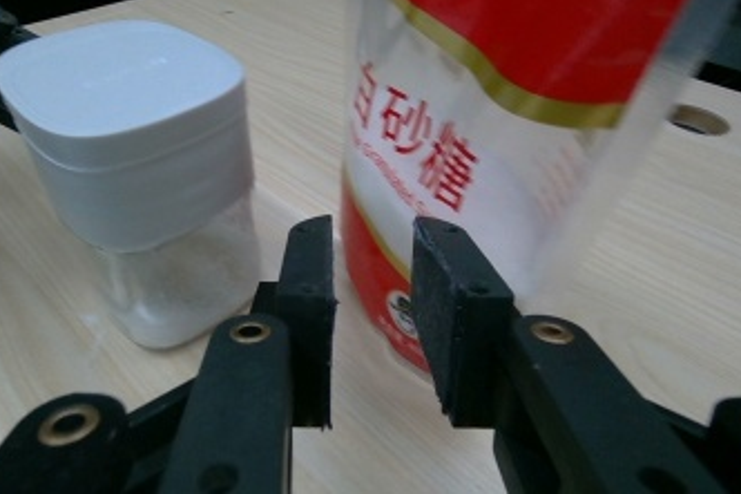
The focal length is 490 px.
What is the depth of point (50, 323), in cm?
22.9
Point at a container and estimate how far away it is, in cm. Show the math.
Position in the image: (121, 88)
Edge pixels: (59, 213), (247, 126)
Span in the image = sqrt((247 - 59)**2 + (213 - 126)**2) = 207 px
Physical span ~ 7.5 cm
Distance from the camera = focal length * physical span / span in the image = 490 * 7.5 / 207 = 17.8 cm
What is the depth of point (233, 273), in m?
0.24
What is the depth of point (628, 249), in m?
0.28
